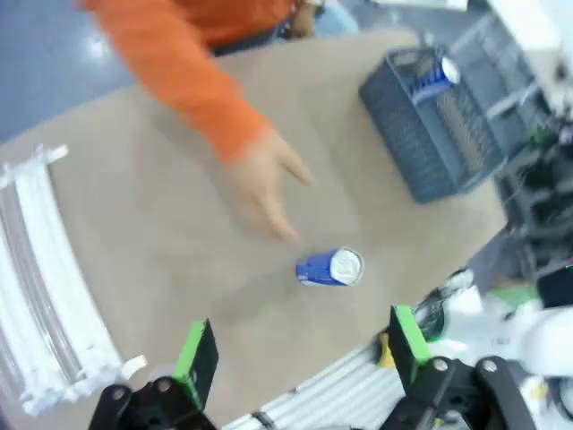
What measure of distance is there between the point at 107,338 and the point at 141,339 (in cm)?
5.4

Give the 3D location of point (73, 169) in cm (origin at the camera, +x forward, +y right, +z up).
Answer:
(43.6, -35.5, 10.1)

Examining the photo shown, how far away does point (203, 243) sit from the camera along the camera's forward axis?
1.621 ft

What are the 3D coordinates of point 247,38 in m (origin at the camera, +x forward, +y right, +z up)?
(0.599, -0.096, 0.408)

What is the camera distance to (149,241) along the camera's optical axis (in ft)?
1.525

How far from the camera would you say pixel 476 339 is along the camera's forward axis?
0.676 meters

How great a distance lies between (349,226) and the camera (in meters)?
0.588

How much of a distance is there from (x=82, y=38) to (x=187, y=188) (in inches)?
58.83

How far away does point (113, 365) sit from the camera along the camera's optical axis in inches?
15.99

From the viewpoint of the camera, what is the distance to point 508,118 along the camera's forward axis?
2200mm

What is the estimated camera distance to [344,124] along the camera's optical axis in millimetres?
618

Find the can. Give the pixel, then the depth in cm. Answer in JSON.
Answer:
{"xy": [329, 267], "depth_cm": 42.0}

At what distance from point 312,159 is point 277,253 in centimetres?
18.4

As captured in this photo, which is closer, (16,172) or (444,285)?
(16,172)

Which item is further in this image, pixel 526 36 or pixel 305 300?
pixel 526 36

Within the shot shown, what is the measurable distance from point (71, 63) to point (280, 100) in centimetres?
136.7

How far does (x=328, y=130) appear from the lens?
1.980ft
